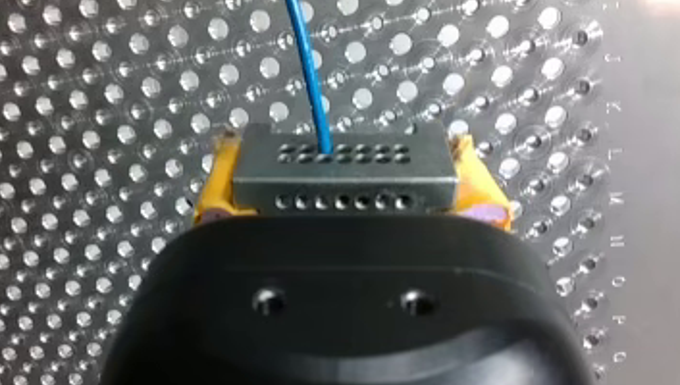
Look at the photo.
Tell me the distance between the point at 675,10 and the grey connector near 343,166. Report lengths in centimetres. Leave out the unit. Answer: 18.0
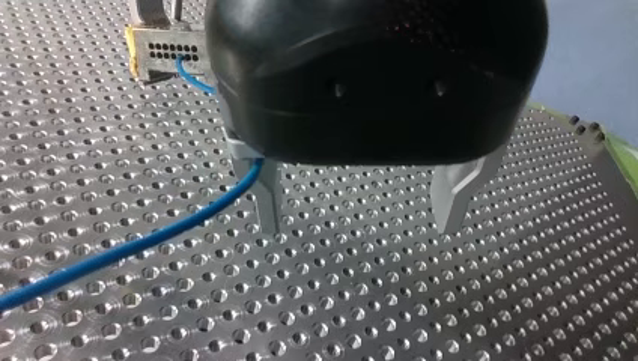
Tell me the distance between the point at 370,188 and the connector near 166,50. Report lengths in centimetres. Leave out the unit. Answer: 20.7
